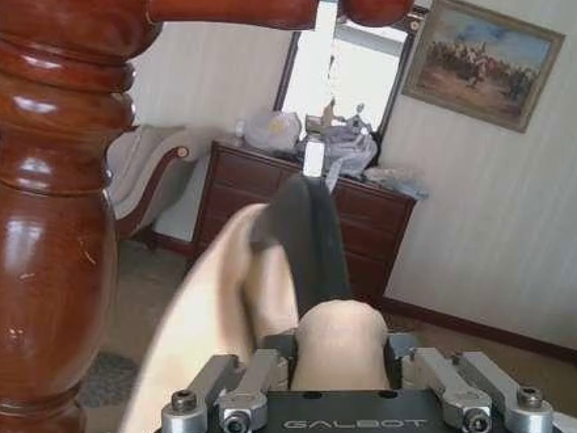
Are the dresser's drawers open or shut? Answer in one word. Shut
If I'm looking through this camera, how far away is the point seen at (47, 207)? About 27 cm.
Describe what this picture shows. A gripper labelled GALBOT is in front of a glossy reddish-brown turned wooden post, in a room with a wooden dresser, a mirror, a framed painting and a curved upholstered seat.
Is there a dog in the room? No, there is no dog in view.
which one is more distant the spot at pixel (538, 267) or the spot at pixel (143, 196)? The spot at pixel (538, 267).
